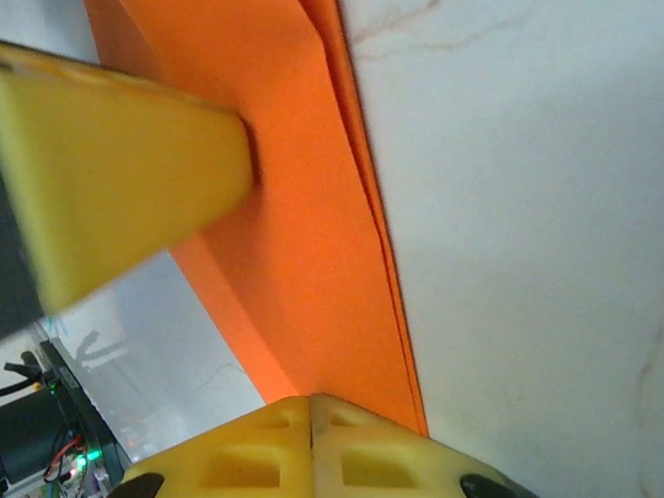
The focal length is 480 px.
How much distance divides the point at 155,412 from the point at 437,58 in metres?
0.200

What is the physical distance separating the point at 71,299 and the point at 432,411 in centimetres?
5.5

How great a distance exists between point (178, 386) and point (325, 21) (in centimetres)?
14.1

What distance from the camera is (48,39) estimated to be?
6.49 inches

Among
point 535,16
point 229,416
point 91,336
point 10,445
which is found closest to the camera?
point 535,16

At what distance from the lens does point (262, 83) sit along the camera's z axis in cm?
7.5

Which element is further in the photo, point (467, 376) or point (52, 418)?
point (52, 418)

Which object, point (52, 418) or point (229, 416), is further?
point (52, 418)

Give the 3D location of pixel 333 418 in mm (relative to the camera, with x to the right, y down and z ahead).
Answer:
(0, 29, 81)

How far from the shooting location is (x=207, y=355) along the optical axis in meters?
0.136

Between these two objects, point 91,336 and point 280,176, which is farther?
point 91,336

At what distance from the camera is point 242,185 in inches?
3.25

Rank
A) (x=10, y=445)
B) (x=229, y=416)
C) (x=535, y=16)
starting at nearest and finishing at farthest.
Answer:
(x=535, y=16), (x=229, y=416), (x=10, y=445)

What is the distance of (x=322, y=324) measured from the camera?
0.085 meters

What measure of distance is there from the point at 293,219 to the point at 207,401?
0.091 meters

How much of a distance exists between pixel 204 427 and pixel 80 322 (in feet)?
0.582

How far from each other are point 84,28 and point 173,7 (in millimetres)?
67

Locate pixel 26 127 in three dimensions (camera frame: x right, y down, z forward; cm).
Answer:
(-3.8, -1.5, 5.8)

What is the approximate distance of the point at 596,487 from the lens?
5.5 cm

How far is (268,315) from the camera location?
99mm

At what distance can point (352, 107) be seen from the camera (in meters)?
0.064

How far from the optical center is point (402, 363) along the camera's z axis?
72mm

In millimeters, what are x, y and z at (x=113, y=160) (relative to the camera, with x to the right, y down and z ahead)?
(-31, -12, 66)
